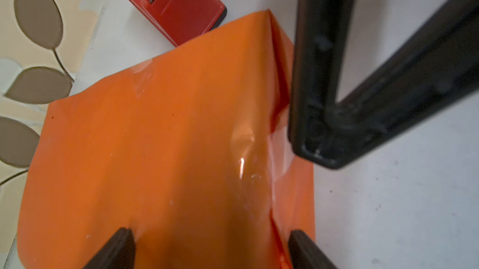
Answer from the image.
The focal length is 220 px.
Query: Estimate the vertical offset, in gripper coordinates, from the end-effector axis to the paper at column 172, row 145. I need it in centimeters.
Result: In the tool frame, the vertical correction needed to align with the paper at column 172, row 145 is 3.3 cm up.
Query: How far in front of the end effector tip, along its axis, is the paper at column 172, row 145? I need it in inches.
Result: That'd be 1.0 in.
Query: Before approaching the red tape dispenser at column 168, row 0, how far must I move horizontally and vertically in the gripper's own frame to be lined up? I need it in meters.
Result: Shift 0.035 m to the left and 0.091 m up.
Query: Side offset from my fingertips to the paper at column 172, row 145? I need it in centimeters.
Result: Something like 1.8 cm to the left.
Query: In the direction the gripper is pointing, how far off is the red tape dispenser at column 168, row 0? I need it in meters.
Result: 0.147 m forward.
